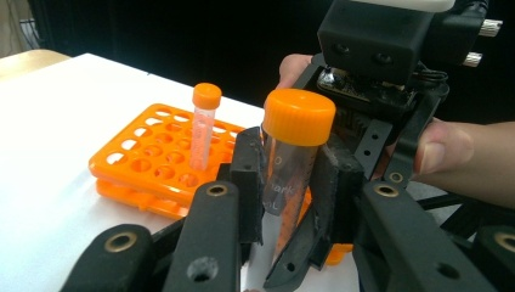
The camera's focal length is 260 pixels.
**Question:** If a cursor moved straight across the picture from right to left, would it pass the orange cap at (299,110) before the orange-capped tube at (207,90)?
**Answer:** yes

**Question:** Suppose the frame gets spun around a half turn. Would the orange cap at (299,110) then be to the right or left of the orange-capped tube?
**Answer:** left

**Question:** Which of the orange cap at (299,110) or the orange-capped tube could a straight wire from the camera reach only using the longer length?
**Answer:** the orange-capped tube

